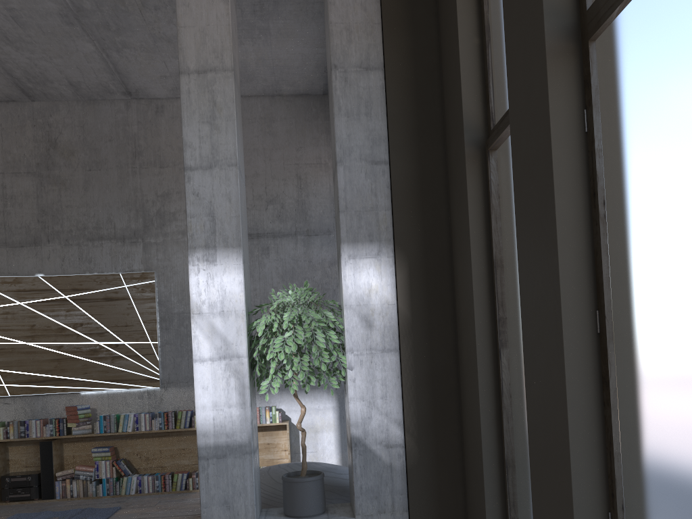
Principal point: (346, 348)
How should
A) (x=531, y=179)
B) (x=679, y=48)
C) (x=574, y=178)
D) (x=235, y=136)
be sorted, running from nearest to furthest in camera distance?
(x=679, y=48), (x=574, y=178), (x=531, y=179), (x=235, y=136)

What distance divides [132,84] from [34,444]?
472 centimetres

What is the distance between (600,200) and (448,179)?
2.05 metres

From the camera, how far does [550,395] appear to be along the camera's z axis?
2.84m

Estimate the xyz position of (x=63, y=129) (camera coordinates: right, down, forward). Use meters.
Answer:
(-3.68, -2.86, 7.72)

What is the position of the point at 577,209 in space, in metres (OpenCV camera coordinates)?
(1.05, -0.63, 2.69)

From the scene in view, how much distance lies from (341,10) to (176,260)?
164 inches

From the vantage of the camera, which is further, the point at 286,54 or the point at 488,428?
the point at 286,54

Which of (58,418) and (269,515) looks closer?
(269,515)

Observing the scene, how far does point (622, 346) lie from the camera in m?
2.55

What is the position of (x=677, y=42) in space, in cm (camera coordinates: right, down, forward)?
(117, -108, 208)

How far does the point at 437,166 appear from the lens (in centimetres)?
456

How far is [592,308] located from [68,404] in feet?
22.6

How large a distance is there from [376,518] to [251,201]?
16.1 ft

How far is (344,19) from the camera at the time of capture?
4.54 meters

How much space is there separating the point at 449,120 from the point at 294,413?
451cm

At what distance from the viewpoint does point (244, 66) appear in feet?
23.3

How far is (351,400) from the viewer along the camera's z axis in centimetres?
448

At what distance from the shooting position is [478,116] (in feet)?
13.4

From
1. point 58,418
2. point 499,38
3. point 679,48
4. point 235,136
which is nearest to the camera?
point 679,48

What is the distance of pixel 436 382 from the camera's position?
4522 millimetres

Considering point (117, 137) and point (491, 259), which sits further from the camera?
point (117, 137)

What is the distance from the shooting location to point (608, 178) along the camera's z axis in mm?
2593
